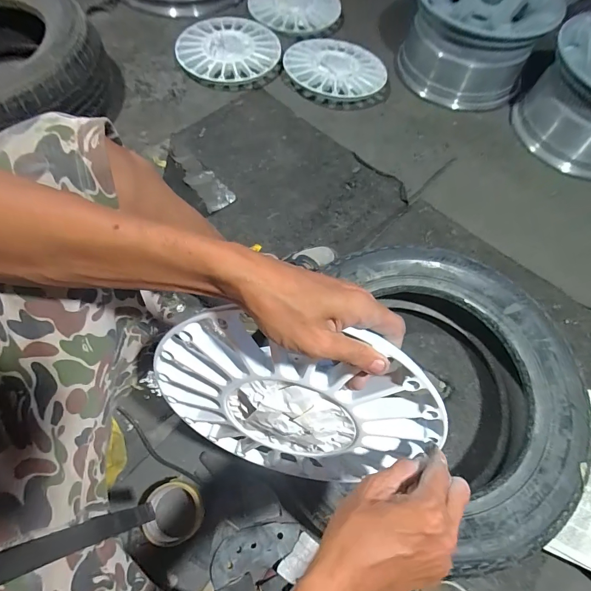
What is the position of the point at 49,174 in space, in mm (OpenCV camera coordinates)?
(-192, -93, 285)

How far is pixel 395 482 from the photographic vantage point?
0.946ft

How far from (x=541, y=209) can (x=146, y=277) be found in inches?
40.80

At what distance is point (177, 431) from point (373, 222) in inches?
25.04

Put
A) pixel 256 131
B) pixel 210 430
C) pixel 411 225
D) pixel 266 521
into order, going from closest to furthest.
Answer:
pixel 210 430 → pixel 266 521 → pixel 411 225 → pixel 256 131

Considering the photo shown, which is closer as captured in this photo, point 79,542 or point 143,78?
point 79,542

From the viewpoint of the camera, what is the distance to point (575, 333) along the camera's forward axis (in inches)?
30.20

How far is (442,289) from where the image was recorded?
2.161ft

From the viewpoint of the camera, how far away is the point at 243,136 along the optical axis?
40.44 inches

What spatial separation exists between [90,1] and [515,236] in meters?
1.76

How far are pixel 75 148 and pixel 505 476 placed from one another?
2.199ft

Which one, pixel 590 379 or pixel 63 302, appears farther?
pixel 590 379

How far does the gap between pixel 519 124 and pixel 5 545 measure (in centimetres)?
142.2

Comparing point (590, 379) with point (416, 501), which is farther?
point (590, 379)

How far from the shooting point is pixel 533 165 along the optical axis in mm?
1004

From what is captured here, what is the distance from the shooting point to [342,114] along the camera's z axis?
42.29 inches

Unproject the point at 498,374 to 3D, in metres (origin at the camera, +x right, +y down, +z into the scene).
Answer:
(0.392, 0.156, 0.667)

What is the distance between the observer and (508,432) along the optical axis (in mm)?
593

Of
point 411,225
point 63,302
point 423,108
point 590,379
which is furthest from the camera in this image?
point 423,108

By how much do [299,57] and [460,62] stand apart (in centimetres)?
48.2

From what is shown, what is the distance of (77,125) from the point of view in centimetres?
30.6

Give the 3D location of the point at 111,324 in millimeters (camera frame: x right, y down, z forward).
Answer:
(-193, 33, 370)

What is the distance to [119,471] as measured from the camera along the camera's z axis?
0.59m
